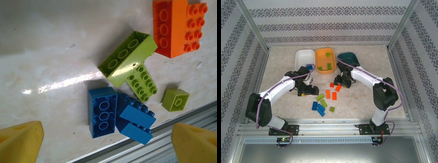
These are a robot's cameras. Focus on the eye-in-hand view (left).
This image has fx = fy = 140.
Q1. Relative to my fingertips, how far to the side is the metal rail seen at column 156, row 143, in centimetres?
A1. 10.1 centimetres to the right

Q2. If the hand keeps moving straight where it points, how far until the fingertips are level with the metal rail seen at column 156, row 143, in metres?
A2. 0.135 metres

